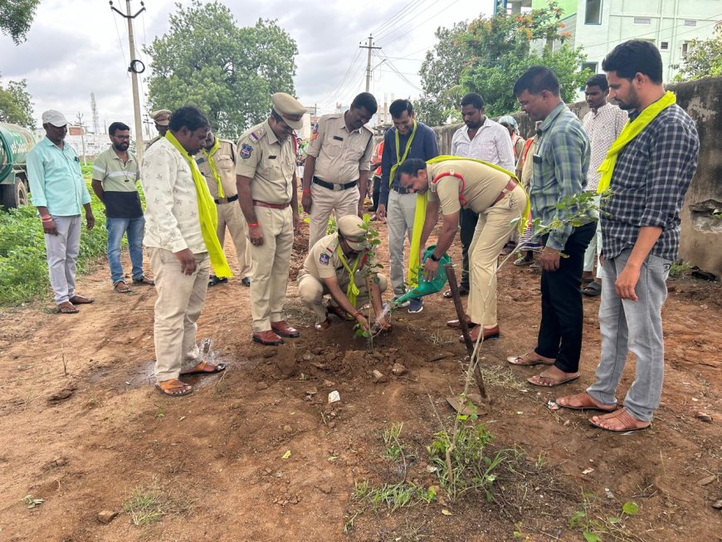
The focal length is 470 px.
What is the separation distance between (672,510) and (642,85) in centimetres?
196

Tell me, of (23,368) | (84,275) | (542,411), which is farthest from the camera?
(84,275)

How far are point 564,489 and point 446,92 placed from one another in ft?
62.1

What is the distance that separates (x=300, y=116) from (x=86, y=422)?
2611 millimetres

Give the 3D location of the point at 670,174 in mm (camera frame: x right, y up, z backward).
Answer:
(1429, 445, -2184)

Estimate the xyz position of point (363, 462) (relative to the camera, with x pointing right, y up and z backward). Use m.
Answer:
(0.01, -0.98, -2.42)

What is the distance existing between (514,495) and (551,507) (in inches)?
6.2

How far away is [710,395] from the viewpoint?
2.99m

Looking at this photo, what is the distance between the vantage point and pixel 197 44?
29.2m

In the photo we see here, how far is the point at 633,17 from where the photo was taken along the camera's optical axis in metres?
20.8

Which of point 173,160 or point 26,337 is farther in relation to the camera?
point 26,337

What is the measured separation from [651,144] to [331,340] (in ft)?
8.65

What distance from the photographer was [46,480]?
2.37m

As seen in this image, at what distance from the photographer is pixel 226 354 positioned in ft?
12.8

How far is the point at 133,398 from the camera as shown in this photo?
3166 millimetres

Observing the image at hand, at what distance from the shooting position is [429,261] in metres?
3.73

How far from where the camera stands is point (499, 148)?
4.86m

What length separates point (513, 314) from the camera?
15.1 feet

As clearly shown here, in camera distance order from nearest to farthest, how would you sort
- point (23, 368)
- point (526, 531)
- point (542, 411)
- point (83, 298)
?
point (526, 531), point (542, 411), point (23, 368), point (83, 298)

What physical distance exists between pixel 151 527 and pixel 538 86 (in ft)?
10.4

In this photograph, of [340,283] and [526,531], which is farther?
[340,283]

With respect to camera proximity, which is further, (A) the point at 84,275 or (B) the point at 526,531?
(A) the point at 84,275

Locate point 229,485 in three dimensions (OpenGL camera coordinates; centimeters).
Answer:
(-64, -105, -231)
